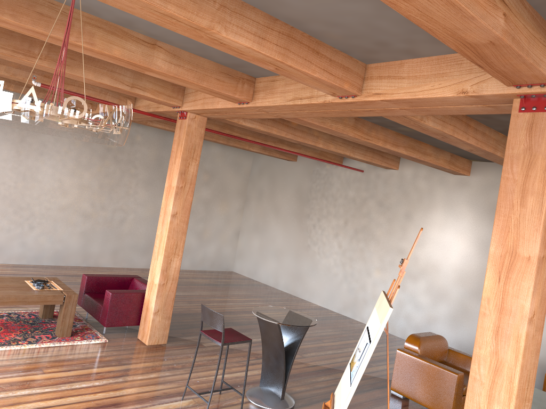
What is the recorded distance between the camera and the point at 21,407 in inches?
161

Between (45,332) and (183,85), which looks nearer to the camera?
(183,85)

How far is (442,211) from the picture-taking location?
8.54 meters

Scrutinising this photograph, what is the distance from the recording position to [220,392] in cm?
504

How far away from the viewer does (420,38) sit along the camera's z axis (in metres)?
3.16

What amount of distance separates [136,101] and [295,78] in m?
4.17

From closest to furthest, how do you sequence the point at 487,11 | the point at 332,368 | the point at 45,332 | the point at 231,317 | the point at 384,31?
1. the point at 487,11
2. the point at 384,31
3. the point at 45,332
4. the point at 332,368
5. the point at 231,317

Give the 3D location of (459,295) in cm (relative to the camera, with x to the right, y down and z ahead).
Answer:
(319, 193, 807)

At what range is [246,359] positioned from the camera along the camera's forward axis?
6.22 m

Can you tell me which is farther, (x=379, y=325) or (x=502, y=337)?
(x=379, y=325)

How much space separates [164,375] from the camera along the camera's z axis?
208 inches

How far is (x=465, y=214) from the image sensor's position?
8.20 metres

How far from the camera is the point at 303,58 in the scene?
135 inches

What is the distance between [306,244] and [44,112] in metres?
9.13

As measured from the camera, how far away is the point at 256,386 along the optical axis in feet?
17.3

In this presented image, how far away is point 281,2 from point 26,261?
8.57 metres

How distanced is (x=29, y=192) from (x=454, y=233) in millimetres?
8096

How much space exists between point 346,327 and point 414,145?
150 inches

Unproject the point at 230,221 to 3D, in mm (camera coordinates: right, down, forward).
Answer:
(-1144, 1043, 12585)

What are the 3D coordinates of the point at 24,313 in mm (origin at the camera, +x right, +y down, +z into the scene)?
(-3401, 1790, 6459)

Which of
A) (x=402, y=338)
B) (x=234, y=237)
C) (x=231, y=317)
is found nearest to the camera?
(x=231, y=317)

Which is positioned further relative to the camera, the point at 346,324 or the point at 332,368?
the point at 346,324

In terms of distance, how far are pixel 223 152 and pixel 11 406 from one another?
8.66 meters
